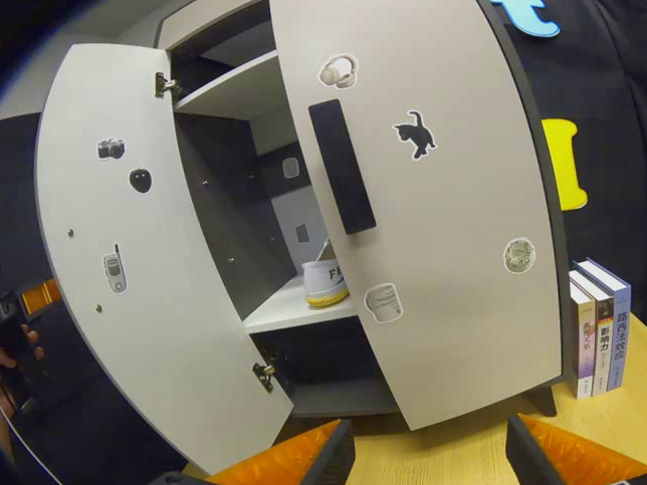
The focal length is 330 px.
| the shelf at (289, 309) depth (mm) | 509 |
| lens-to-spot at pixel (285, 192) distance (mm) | 726 |
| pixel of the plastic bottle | Can't see any plastic bottle |
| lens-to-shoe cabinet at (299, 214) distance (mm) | 729 |
